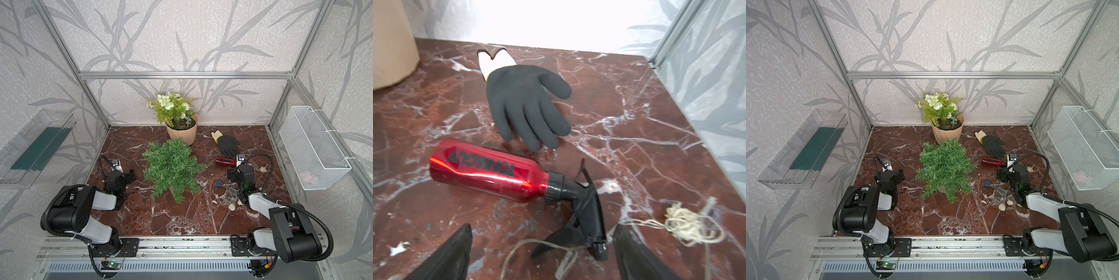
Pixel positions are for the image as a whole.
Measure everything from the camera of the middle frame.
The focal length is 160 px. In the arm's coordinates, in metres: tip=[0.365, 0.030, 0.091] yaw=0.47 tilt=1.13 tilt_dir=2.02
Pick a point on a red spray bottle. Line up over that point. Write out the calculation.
Red spray bottle: at (489, 172)
Spot straight below the gripper: (537, 247)
Gap right in the image ≈ -0.051 m
Gap up in the image ≈ 0.055 m
Image right, in the arm's axes = (cos(yaw), sin(yaw)) = (cos(0.47), sin(0.47)) = (0.892, 0.453)
Image up, in the arm's axes = (-sin(yaw), cos(yaw)) = (-0.453, 0.892)
Move = gap right × image right + gap up × image up = -0.051 × (0.892, 0.453) + 0.055 × (-0.453, 0.892) = (-0.070, 0.026) m
Goal = tip + move = (0.365, 0.030) + (-0.070, 0.026) = (0.295, 0.056) m
Distance to move = √((-0.070)² + 0.026²) = 0.075 m
Lined up already (within 0.02 m)? 0.075 ≥ 0.02, so no
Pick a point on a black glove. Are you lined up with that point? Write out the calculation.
Black glove: at (523, 103)
Spot straight below the gripper: (537, 247)
Gap right in the image ≈ -0.026 m
Gap up in the image ≈ 0.166 m
Image right, in the arm's axes = (cos(yaw), sin(yaw)) = (cos(0.47), sin(0.47)) = (0.892, 0.453)
Image up, in the arm's axes = (-sin(yaw), cos(yaw)) = (-0.453, 0.892)
Move = gap right × image right + gap up × image up = -0.026 × (0.892, 0.453) + 0.166 × (-0.453, 0.892) = (-0.098, 0.136) m
Goal = tip + move = (0.365, 0.030) + (-0.098, 0.136) = (0.267, 0.166) m
Distance to move = √((-0.098)² + 0.136²) = 0.168 m
Lined up (within 0.02 m)? 0.168 ≥ 0.02, so no
